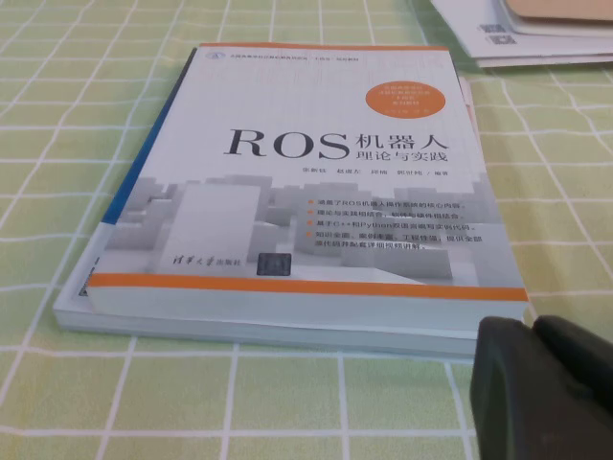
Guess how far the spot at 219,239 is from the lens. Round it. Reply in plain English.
From the viewpoint of this photo, the spot at 219,239 is 28 cm away.
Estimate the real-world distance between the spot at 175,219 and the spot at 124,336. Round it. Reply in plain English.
The actual distance between the spot at 175,219 and the spot at 124,336 is close to 6 cm.
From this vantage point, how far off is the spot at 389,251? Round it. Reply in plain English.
Looking through the camera, the spot at 389,251 is about 27 cm away.
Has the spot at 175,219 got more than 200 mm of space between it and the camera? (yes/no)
Yes
